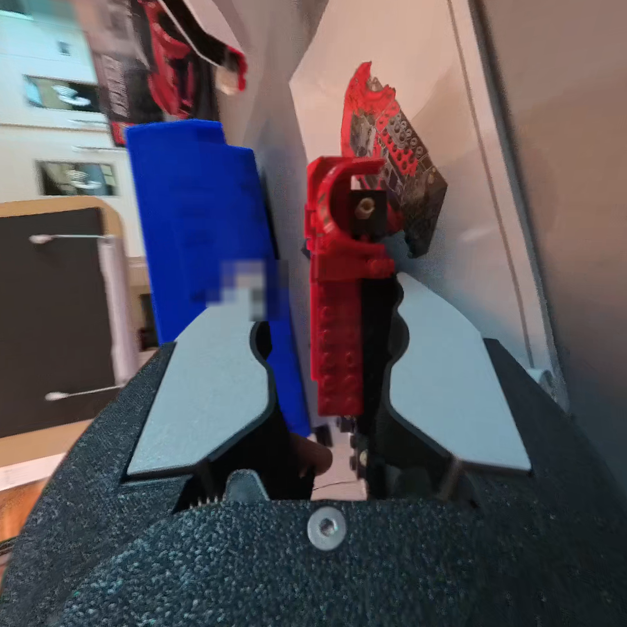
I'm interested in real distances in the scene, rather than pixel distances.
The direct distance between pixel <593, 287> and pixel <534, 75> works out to 0.059 m.
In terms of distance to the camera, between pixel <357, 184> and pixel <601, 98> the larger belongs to pixel <357, 184>.
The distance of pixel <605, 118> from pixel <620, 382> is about 0.063 m.
